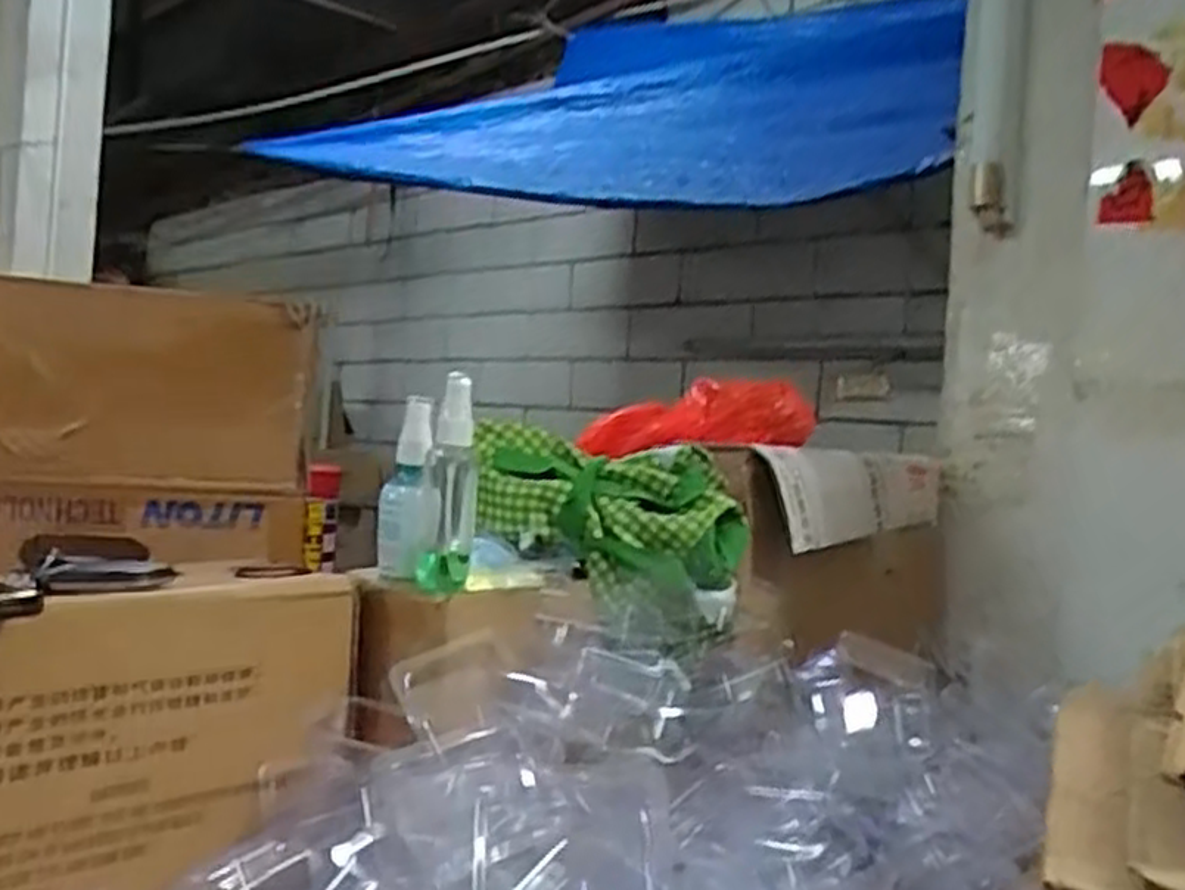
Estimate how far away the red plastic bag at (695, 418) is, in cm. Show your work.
Endpoints: (574, 439), (816, 424)
Real size ~ 20.8 cm
Apparent size = sqrt((816 - 574)**2 + (439 - 424)**2) = 242 px
Focal length ~ 1030 px
Distance from the camera = focal length * real size / apparent size = 1030 * 20.8 / 242 = 88.5 cm
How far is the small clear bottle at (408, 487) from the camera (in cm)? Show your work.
Endpoints: (408, 396), (401, 579)
Real size ~ 12.0 cm
Apparent size = sqrt((408 - 401)**2 + (579 - 396)**2) = 183 px
Distance from the camera = focal length * real size / apparent size = 1030 * 12.0 / 183 = 67.5 cm
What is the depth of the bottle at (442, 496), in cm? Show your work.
Endpoints: (464, 373), (439, 593)
Real size ~ 14.1 cm
Apparent size = sqrt((464 - 439)**2 + (593 - 373)**2) = 221 px
Distance from the camera = focal length * real size / apparent size = 1030 * 14.1 / 221 = 65.7 cm
